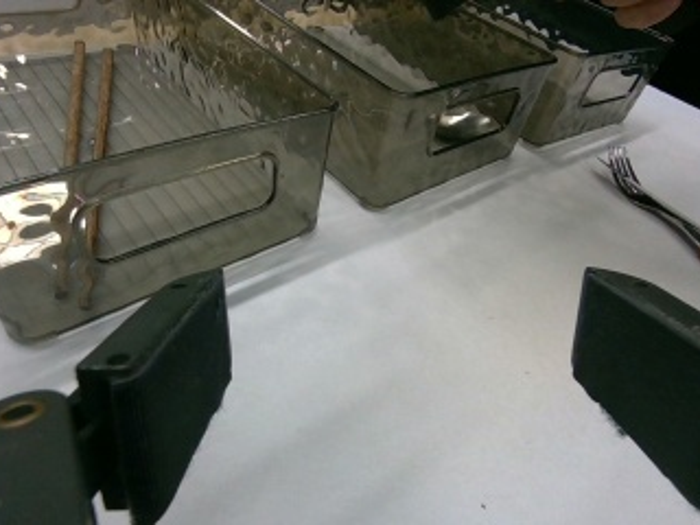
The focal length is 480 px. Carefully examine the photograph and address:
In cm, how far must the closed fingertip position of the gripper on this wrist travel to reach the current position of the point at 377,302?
12.7

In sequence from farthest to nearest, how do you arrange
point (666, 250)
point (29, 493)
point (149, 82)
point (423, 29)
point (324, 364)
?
1. point (423, 29)
2. point (149, 82)
3. point (666, 250)
4. point (324, 364)
5. point (29, 493)

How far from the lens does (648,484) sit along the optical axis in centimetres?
19.0

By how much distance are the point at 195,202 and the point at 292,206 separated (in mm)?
63

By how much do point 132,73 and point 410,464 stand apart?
33.8 cm

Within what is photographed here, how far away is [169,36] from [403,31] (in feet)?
0.666

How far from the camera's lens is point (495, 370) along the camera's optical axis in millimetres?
221

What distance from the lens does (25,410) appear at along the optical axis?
0.062 m

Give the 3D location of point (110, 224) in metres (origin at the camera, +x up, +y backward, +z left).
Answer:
(0.020, -0.247, 0.123)

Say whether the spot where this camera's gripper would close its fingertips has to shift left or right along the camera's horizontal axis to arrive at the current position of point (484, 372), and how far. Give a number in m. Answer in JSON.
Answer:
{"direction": "right", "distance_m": 0.049}

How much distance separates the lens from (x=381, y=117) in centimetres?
24.7

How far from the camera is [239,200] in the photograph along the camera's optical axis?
0.275 metres

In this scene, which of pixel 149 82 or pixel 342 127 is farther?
pixel 149 82

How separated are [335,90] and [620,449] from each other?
227mm

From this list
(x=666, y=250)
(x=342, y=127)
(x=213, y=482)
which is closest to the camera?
(x=213, y=482)

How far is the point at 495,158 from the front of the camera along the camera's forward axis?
1.137ft

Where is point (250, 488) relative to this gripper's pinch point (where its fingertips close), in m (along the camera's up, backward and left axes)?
(-0.072, -0.055, 0.048)

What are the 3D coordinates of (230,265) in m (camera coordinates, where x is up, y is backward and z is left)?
(-0.002, -0.241, 0.060)

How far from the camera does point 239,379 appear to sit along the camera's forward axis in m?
0.198

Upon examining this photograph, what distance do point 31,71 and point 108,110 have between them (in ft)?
0.253

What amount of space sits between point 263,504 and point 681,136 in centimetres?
49.4

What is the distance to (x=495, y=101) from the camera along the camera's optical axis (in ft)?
1.078

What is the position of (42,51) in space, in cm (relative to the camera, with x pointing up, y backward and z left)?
(15.5, -35.3, 22.5)

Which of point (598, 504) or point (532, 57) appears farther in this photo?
point (532, 57)

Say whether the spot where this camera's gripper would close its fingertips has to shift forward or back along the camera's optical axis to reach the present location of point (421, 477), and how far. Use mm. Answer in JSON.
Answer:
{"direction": "forward", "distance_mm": 67}

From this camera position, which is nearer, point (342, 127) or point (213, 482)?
point (213, 482)

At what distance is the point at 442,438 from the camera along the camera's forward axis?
0.193 m
